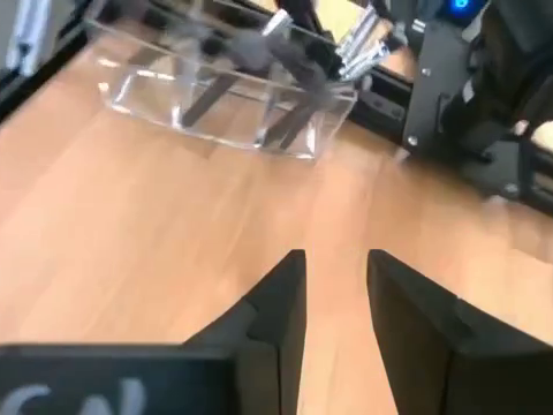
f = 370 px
(1) distance camera point [492, 44]
I need it in centimetres. Roughly is fine. Number only.
Solution: 28
(2) What's the spatial distance between point [114, 37] and point [115, 323], in centimetres? Roughly is fine. Number only.
Solution: 18
(3) Can you tell how far point [311, 368] is from the camera, in centimetres? Roughly is fine. Number only.
Solution: 24
(4) Depth of point [114, 37] from the viewer, in centimetres? Roughly is fine. Number only.
Solution: 25
(5) If I'm looking through this camera, how far away is point [15, 163], in centimetres? Roughly is fine. Number only.
Solution: 25
